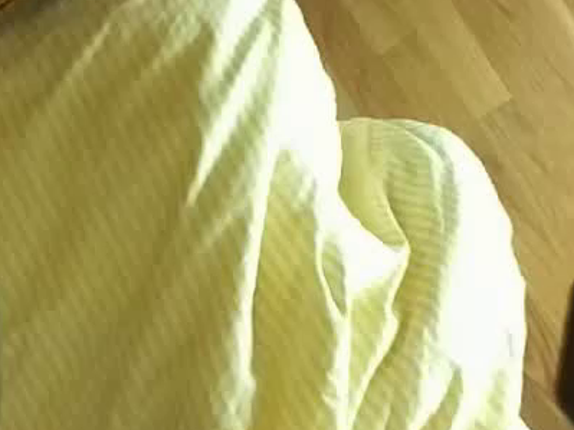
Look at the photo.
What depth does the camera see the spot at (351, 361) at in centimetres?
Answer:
58 cm
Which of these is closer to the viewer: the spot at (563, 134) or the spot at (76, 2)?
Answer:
the spot at (76, 2)
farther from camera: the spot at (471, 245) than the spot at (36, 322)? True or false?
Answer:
true
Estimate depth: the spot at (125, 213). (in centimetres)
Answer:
56 cm
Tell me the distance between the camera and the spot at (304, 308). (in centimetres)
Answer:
57 cm
